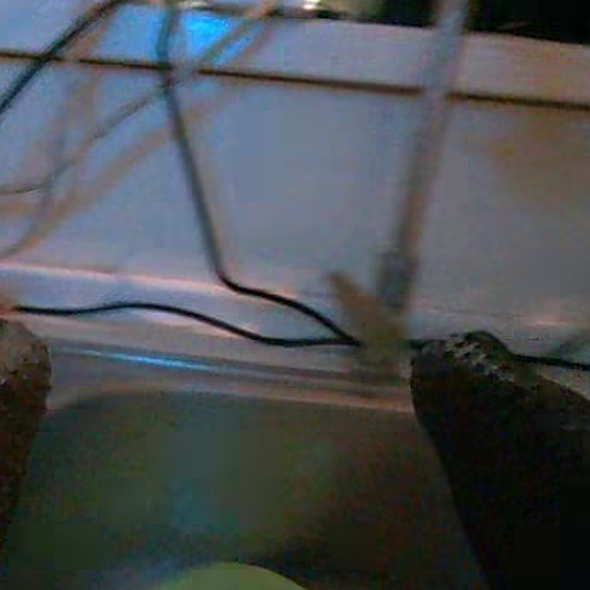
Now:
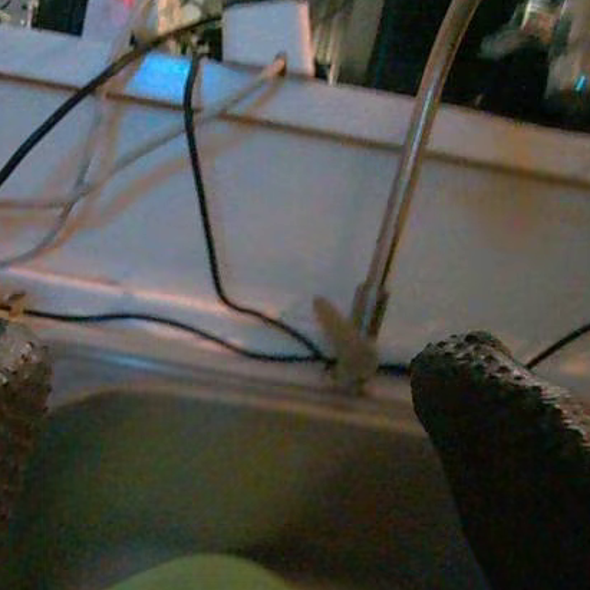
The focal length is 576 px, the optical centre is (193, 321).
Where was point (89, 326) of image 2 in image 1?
[85, 320]
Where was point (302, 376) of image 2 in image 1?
[322, 361]
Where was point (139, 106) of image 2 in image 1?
[119, 70]
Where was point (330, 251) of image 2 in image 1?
[346, 217]
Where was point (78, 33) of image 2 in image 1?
out of view
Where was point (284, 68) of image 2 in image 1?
[277, 7]
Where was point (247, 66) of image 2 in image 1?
[230, 9]
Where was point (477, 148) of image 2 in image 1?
[511, 81]
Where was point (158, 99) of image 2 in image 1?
[136, 59]
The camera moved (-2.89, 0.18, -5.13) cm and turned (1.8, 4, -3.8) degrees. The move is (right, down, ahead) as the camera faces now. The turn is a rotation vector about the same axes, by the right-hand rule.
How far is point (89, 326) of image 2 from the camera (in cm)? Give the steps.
Same point in image 1: (85, 320)
Lens distortion: small
Corrected for the turn = (85, 320) rotated by (-1.8, -4, 3.8) degrees = (42, 330)
Disparity in x = 42 - 89 = -47 px
Pixels from centre = 42 - 193 = -151 px
Depth = (focal length * move right - pixels from centre * move ahead) / disparity = (576 * (-2.89) - (-151) * (-5.13)) / (-47) = (-1664.64 - 774.63) / (-47) = -2439.27 / (-47) = 51.9 cm
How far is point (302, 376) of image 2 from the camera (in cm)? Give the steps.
Same point in image 1: (322, 361)
Lens distortion: small
Corrected for the turn = (322, 361) rotated by (-1.8, -4, 3.8) degrees = (277, 386)
Disparity in x = 277 - 302 = -25 px
Pixels from centre = 277 - 193 = 84 px
Depth = (focal length * move right - pixels from centre * move ahead) / disparity = (576 * (-2.89) - 84 * (-5.13)) / (-25) = (-1664.64 - (-430.92)) / (-25) = -1233.72 / (-25) = 49.3 cm
